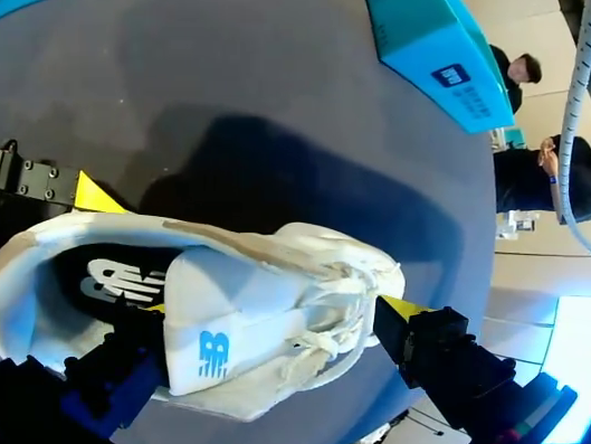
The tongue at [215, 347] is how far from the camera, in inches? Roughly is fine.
Looks like 3 in.
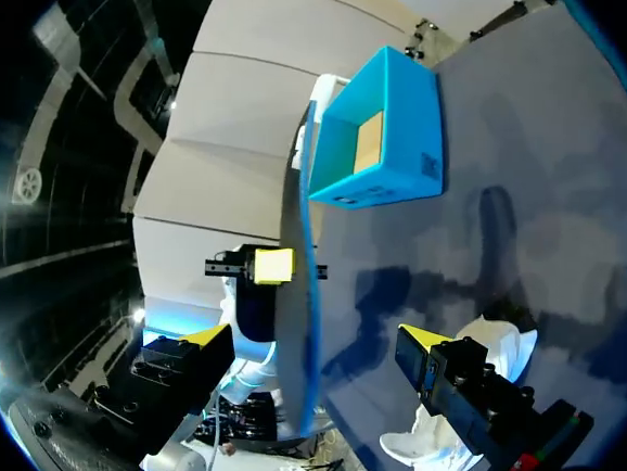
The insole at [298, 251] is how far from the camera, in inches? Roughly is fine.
Looks like 6 in.
